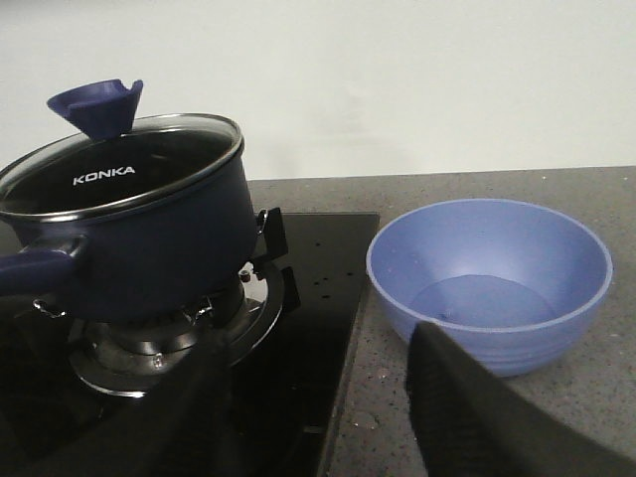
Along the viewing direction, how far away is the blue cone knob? 0.313 m
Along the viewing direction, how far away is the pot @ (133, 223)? 0.283 m
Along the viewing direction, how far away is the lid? 0.294 m
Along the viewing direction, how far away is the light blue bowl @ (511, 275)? 0.379 m
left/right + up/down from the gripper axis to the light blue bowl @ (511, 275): Right 0.150 m, down 0.097 m
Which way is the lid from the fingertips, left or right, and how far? Left 0.140 m
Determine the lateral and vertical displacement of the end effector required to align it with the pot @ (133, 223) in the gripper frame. Left 0.107 m, down 0.026 m
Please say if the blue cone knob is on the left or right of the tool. Left
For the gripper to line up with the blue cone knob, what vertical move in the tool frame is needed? Up 0.032 m
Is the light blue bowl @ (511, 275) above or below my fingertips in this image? Above
